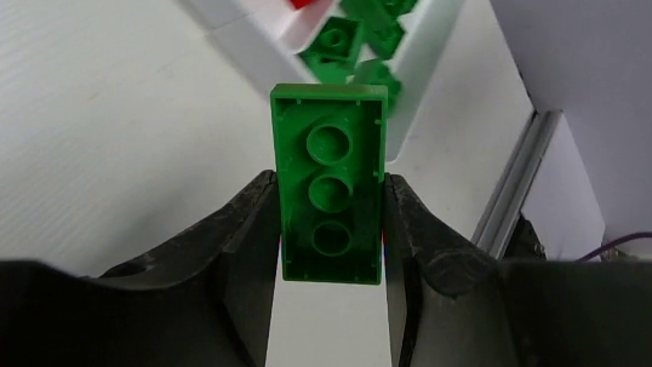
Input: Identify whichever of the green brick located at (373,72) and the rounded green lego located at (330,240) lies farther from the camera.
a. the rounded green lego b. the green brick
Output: b. the green brick
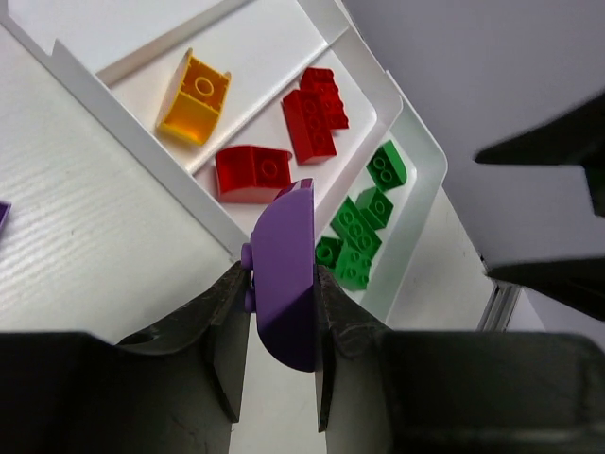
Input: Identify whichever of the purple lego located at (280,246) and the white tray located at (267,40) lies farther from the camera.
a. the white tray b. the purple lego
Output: a. the white tray
